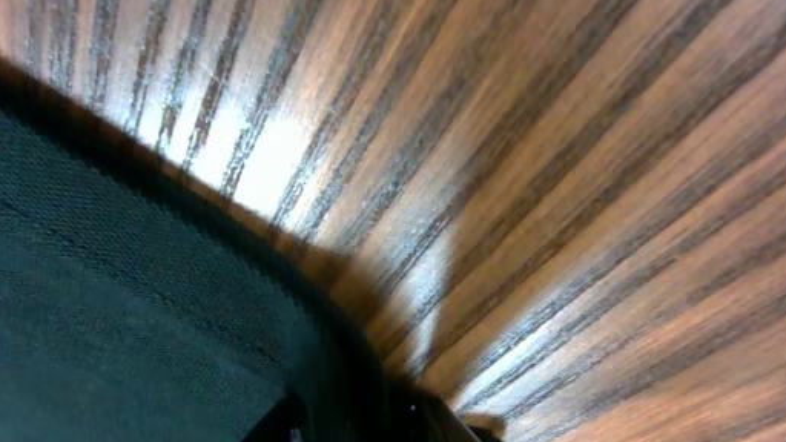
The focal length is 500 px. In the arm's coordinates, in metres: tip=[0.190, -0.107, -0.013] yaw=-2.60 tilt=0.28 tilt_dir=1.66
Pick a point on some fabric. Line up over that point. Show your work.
Fabric: at (102, 330)
Where the gripper would land: (361, 420)
Gap right in the picture ≈ -0.049 m
Gap up in the picture ≈ 0.015 m
Picture right, in the arm's axes = (cos(yaw), sin(yaw)) = (cos(-2.60), sin(-2.60)) = (-0.857, -0.516)
Picture up, in the arm's axes = (-sin(yaw), cos(yaw)) = (0.516, -0.857)
Move = gap right × picture right + gap up × picture up = -0.049 × (-0.857, -0.516) + 0.015 × (0.516, -0.857) = (0.050, 0.012) m
Goal = tip + move = (0.190, -0.107) + (0.050, 0.012) = (0.240, -0.095) m
Distance to move = √(0.050² + 0.012²) = 0.051 m
Lined up before moving (within 0.02 m)? 0.051 ≥ 0.02, so no
